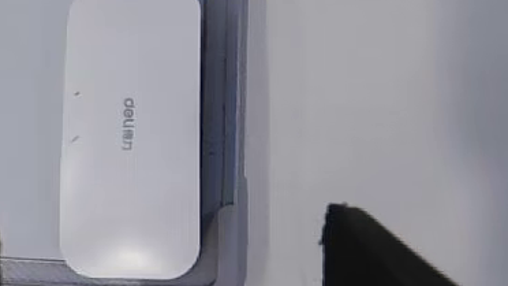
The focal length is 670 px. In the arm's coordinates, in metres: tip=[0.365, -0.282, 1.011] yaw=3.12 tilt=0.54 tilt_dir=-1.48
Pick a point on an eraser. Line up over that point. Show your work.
Eraser: pixel (133, 132)
Going straight down, the gripper lands at: (175, 214)
Gap right in the image ≈ -0.019 m
Gap up in the image ≈ 0.036 m
Image right, in the arm's axes = (cos(yaw), sin(yaw)) = (cos(3.12), sin(3.12)) = (-1.000, 0.022)
Image up, in the arm's axes = (-sin(yaw), cos(yaw)) = (-0.022, -1.000)
Move = gap right × image right + gap up × image up = -0.019 × (-1.000, 0.022) + 0.036 × (-0.022, -1.000) = (0.018, -0.036) m
New position = tip + move = (0.365, -0.282) + (0.018, -0.036) = (0.383, -0.318) m
Distance to move = √(0.018² + (-0.036)²) = 0.040 m
Lined up before the move (within 0.02 m)? 0.040 ≥ 0.02, so no
